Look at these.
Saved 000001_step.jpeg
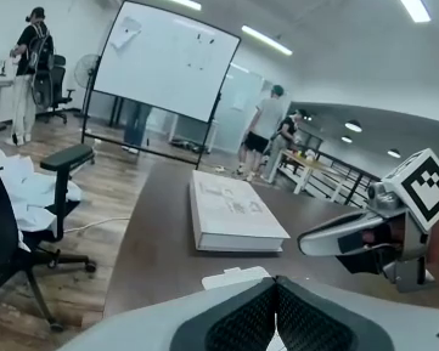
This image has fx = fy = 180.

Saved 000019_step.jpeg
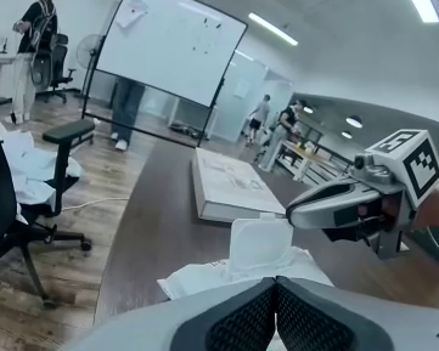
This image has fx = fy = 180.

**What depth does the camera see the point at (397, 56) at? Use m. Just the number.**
1.92

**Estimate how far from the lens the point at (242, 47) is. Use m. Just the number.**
4.26

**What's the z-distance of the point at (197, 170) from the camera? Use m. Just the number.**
0.41

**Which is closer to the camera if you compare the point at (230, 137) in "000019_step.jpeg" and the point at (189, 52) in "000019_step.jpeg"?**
point at (189, 52) in "000019_step.jpeg"

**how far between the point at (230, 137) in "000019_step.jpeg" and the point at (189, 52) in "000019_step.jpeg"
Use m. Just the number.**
3.73

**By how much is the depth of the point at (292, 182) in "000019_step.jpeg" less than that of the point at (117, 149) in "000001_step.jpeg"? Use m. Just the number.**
2.16

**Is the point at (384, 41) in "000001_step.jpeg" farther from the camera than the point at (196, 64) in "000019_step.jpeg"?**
Yes.

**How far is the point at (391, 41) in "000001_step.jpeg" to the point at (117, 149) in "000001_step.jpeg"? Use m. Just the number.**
5.11

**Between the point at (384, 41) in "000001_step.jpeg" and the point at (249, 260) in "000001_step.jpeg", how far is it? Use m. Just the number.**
4.42

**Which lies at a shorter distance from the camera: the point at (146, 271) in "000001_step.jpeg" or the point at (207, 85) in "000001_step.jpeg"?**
point at (146, 271) in "000001_step.jpeg"

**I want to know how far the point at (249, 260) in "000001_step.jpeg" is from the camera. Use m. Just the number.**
0.29

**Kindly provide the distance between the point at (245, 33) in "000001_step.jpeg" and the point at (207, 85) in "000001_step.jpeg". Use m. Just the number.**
3.85

